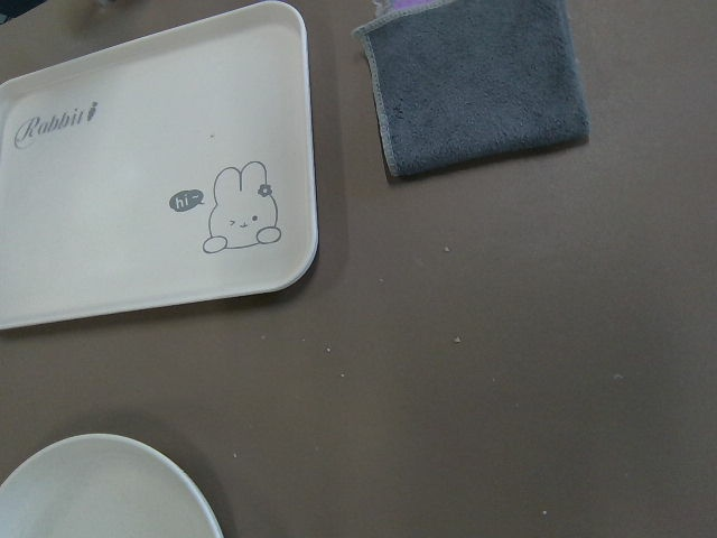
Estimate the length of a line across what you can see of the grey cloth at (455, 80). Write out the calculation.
True size ≈ 12.3 cm
Endpoints: (375, 97), (574, 56)
Size in the image = sqrt((574 - 375)^2 + (97 - 56)^2) = 203 px
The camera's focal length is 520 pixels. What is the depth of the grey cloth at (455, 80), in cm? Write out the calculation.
Depth = focal length * true size / size in the image = 520 * 12.3 / 203 = 31.5 cm
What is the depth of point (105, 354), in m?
0.372
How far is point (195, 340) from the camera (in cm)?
35.3
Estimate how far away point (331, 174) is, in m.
0.352
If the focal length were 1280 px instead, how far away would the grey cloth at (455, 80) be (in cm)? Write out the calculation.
Depth = focal length * true size / size in the image = 1280 * 12.3 / 203 = 77.6 cm
